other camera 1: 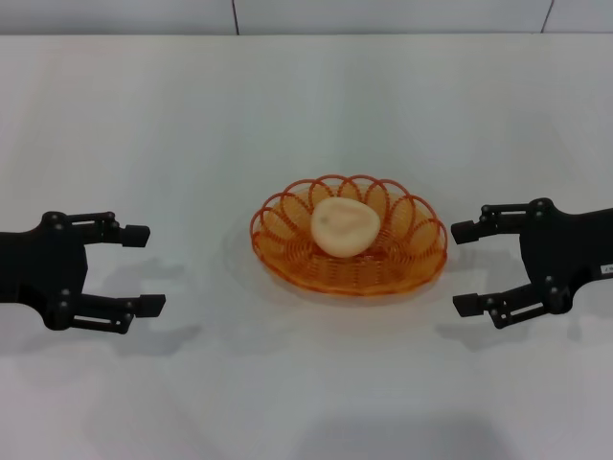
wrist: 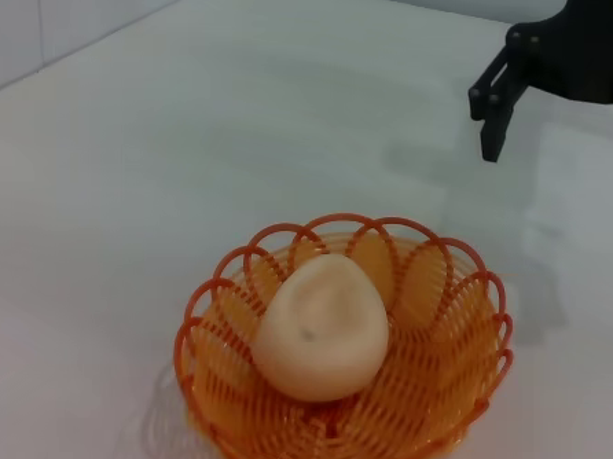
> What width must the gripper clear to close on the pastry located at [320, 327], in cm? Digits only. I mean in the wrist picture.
5.2
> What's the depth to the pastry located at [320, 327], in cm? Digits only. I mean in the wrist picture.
34.3
